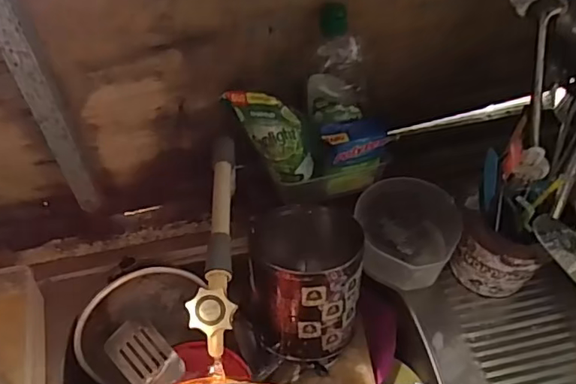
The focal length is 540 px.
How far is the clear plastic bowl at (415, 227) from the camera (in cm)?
74.6
